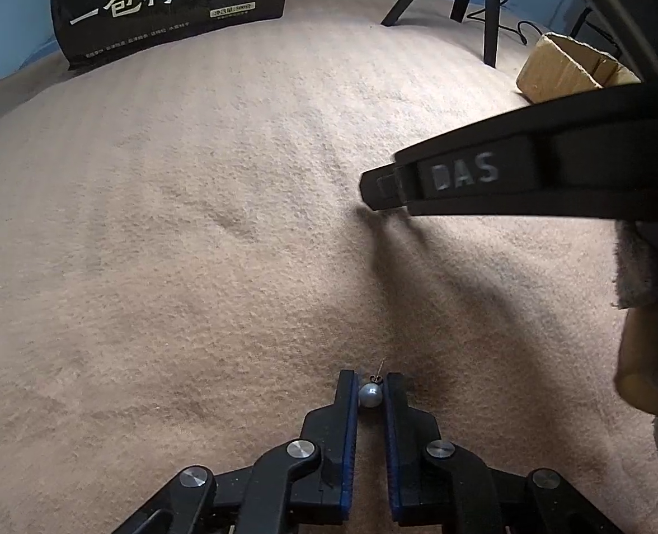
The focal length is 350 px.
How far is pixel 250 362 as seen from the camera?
122 millimetres

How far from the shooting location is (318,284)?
0.14 meters

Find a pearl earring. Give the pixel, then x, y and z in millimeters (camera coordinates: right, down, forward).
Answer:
(369, 395), at (14, 44, 113)

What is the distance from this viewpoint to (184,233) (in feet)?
0.49

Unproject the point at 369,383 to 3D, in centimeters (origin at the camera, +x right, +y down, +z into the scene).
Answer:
(1.4, 4.1, 11.6)

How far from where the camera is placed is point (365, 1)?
33.1 cm

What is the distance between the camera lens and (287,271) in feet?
0.46

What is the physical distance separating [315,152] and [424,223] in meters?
0.07

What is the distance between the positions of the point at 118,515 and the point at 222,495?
73mm

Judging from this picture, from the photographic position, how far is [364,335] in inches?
5.10

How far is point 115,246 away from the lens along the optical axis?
143 millimetres

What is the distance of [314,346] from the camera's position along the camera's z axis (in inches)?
4.97

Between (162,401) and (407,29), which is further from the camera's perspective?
(407,29)

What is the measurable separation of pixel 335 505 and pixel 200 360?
79 mm

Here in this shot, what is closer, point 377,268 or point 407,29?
point 377,268

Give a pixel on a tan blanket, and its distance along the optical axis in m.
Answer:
(170, 222), 0.151 m

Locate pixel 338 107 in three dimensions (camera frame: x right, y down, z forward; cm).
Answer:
(0.4, -10.1, 20.2)

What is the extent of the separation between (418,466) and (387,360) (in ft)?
0.18

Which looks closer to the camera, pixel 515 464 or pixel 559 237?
pixel 515 464
